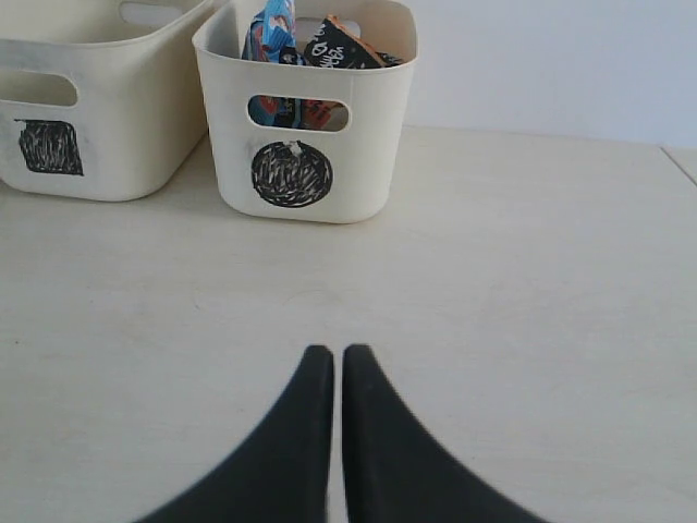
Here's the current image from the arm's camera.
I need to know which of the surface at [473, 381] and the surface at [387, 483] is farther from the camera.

the surface at [473, 381]

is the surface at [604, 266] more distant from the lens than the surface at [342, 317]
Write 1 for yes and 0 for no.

1

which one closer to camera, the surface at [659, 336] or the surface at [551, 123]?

the surface at [659, 336]

